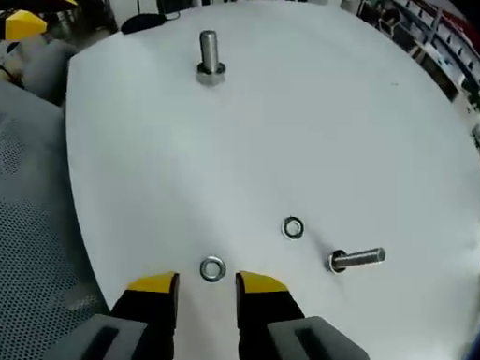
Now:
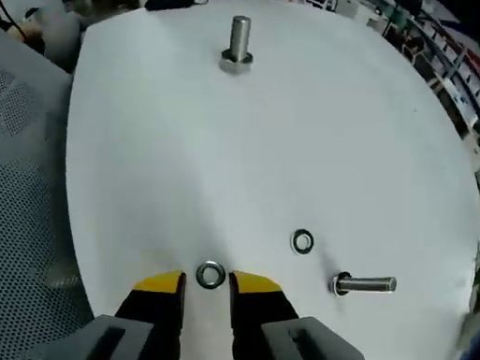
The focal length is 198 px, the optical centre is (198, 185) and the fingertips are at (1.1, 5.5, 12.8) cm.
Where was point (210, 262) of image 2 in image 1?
[211, 257]
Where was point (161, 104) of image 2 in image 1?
[149, 125]
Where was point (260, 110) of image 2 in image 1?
[239, 115]
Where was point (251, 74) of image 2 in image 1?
[226, 83]
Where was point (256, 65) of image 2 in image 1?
[230, 74]
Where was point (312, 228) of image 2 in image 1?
[300, 215]
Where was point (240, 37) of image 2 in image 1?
[210, 51]
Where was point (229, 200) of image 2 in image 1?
[220, 201]
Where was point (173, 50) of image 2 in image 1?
[152, 70]
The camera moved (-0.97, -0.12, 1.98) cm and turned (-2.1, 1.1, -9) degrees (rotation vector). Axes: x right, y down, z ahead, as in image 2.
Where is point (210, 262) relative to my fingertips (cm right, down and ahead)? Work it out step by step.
Same point in image 1: (211, 257)
Lens distortion: small
With the camera's turn undone = (211, 257) rotated by (2.1, -1.1, 9) degrees = (196, 250)
Shift in x = 196 - 210 = -14 px
Pixels from centre = 196 - 198 = -2 px
Depth = (focal length * move right - pixels from centre * move ahead) / shift = (198 * (-0.97) - (-2) * 1.98) / (-14) = (-192.06 - (-3.96)) / (-14) = -188.1 / (-14) = 13.4 cm
Right of the camera: about 0.8 cm
Down from the camera: about 5.5 cm
From the fingertips = (right, down, depth) - fingertips = (0.8, 5.5, 13.4) - (1.1, 5.5, 12.8) = (-0.3, 0.0, 0.6) cm
Between the fingers? maybe
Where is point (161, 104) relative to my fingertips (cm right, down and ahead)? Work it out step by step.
Same point in image 1: (149, 125)
Lens distortion: small
With the camera's turn undone = (149, 125) rotated by (2.1, -1.1, 9) degrees = (155, 109)
Shift in x = 155 - 161 = -6 px, too small to triangulate
Depth by eye: about 18.0 cm
Right of the camera: about -3.6 cm
Down from the camera: about -8.0 cm
From the fingertips = (right, down, depth) - fingertips = (-3.6, -8.0, 18.0) - (1.1, 5.5, 12.8) = (-4.7, -13.5, 5.2) cm
Between the fingers? no
